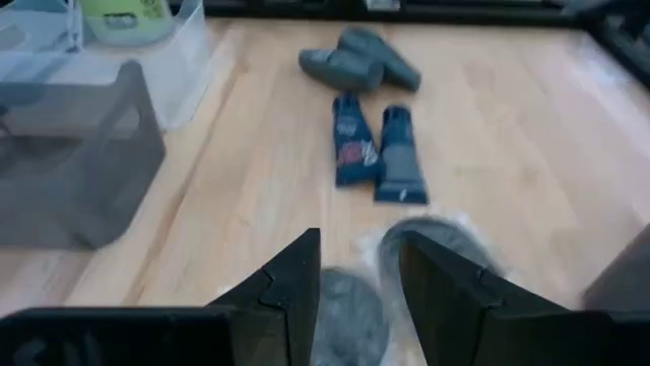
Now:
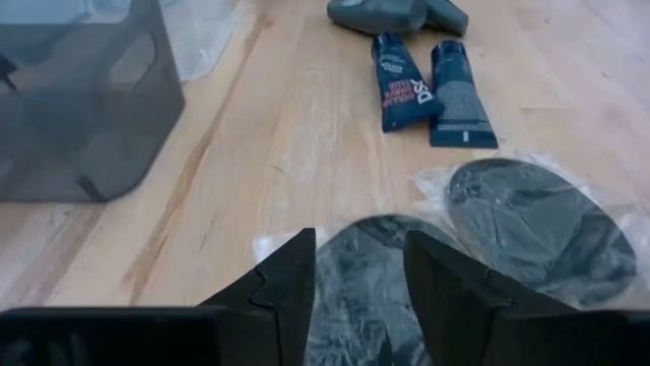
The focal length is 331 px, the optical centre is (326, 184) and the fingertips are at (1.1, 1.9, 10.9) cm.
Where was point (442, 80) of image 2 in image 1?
[388, 142]
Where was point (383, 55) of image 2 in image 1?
[340, 116]
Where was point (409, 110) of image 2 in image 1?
[357, 170]
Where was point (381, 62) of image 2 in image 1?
[338, 123]
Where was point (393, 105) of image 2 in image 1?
[344, 164]
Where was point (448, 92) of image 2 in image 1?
[392, 153]
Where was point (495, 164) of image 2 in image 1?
[423, 222]
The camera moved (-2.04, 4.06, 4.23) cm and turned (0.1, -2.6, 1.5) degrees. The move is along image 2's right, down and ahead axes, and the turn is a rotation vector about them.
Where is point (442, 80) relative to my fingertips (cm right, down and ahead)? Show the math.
Match in image 1: (388, 142)
Lens distortion: small
With the camera's turn undone = (388, 142) rotated by (-0.1, 2.6, -1.5) degrees = (403, 140)
Shift in y = 140 - 80 = 60 px
Pixels from centre = 140 - 184 = -44 px
Depth = (focal length · move down - pixels from centre · move ahead) / shift = (331 · 4.06 - (-44) · 4.23) / 60 = (1343.86 - (-186.12)) / 60 = 1529.98 / 60 = 25.5 cm
Right of the camera = (x - centre x) · depth / focal length = (442 - 326) · 25.5 / 331 = 8.9 cm
Down from the camera = (y - centre y) · depth / focal length = (80 - 184) · 25.5 / 331 = -8.0 cm
From the fingertips = (right, down, depth) - fingertips = (8.9, -8.0, 25.5) - (1.1, 1.9, 10.9) = (7.8, -9.9, 14.6) cm
Between the fingers? no
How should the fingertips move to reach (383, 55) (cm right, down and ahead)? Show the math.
Match in image 1: (340, 116)
Lens distortion: small
With the camera's turn undone = (340, 116) rotated by (-0.1, 2.6, -1.5) degrees = (353, 116)
Shift in y = 116 - 55 = 61 px
Pixels from centre = 116 - 184 = -68 px
Depth = (focal length · move down - pixels from centre · move ahead) / shift = (331 · 4.06 - (-68) · 4.23) / 61 = (1343.86 - (-287.64)) / 61 = 1631.5 / 61 = 26.7 cm
Right of the camera = (x - centre x) · depth / focal length = (383 - 326) · 26.7 / 331 = 4.6 cm
Down from the camera = (y - centre y) · depth / focal length = (55 - 184) · 26.7 / 331 = -10.4 cm
From the fingertips = (right, down, depth) - fingertips = (4.6, -10.4, 26.7) - (1.1, 1.9, 10.9) = (3.5, -12.3, 15.8) cm
Between the fingers? no
